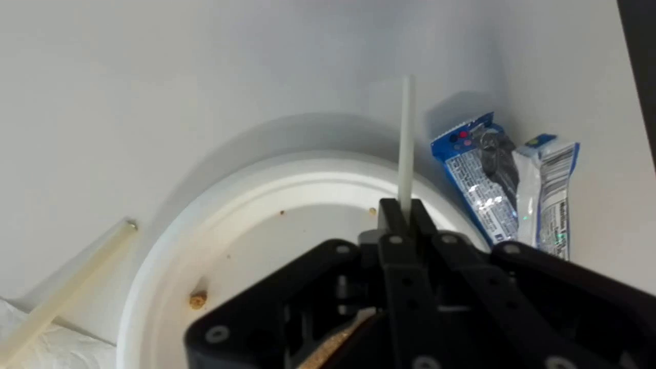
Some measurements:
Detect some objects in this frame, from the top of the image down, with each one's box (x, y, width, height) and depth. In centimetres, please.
- blue snack wrapper: [431, 113, 148, 147], 21.7 cm
- white plate: [117, 152, 370, 217], 21.4 cm
- brown food crumb: [189, 291, 19, 19], 21.0 cm

